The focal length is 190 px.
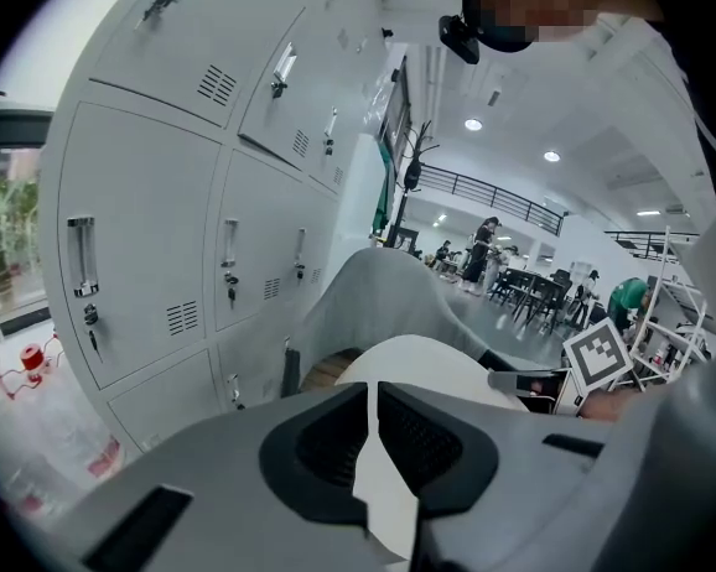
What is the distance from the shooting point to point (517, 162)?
4.024 m

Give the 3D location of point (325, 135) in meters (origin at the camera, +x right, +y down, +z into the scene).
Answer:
(-0.120, -0.523, 0.554)

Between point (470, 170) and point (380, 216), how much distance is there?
571.4cm

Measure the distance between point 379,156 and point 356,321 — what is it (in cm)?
98.1

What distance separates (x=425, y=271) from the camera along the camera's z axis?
0.527 m

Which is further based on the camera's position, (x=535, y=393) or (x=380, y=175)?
(x=380, y=175)

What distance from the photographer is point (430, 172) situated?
220.99 inches

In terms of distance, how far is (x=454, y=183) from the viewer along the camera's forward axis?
5345 mm

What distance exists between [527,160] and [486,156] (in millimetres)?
1283

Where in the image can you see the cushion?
(434, 363)

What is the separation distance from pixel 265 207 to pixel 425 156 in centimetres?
706.7

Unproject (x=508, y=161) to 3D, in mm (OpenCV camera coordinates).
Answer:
(4558, -3929, 4173)

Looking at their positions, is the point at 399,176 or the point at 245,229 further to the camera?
the point at 399,176

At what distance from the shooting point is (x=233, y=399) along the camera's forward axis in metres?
0.508

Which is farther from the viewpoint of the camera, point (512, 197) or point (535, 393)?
point (512, 197)

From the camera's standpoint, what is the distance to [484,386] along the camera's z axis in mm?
216

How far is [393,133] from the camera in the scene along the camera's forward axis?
349.8 centimetres

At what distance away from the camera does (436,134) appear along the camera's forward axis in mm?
4851
